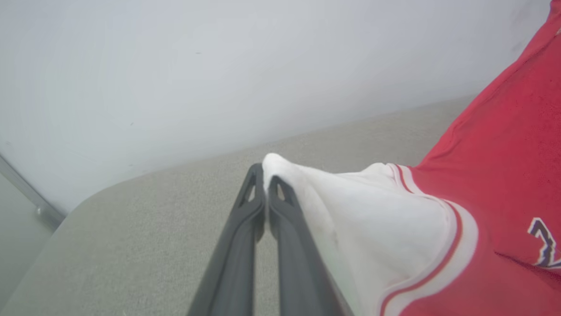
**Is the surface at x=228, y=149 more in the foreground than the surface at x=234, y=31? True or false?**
False.

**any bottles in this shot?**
No, none in view.

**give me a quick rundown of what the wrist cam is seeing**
Two dark gripper fingers are holding or touching the white end of a red and white garment. Behind it is a speckled grey-beige surface, with a plain pale area above.

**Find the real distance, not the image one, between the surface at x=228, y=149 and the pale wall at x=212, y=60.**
Somewhere around 23.2 cm.

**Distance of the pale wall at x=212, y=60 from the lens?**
50.7 cm or so.

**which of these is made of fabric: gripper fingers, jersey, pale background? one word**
Jersey

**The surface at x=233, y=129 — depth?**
About 60.6 cm.

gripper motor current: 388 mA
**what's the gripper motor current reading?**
388 mA

